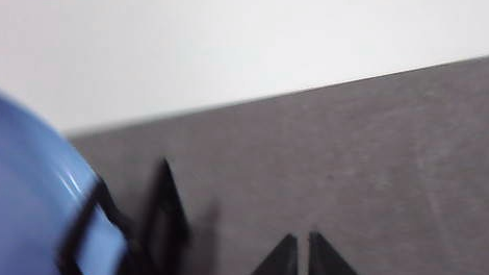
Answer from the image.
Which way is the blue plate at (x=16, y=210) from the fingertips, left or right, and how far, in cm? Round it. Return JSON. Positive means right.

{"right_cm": -21}

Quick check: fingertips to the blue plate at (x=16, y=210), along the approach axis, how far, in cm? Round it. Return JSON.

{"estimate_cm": 20}

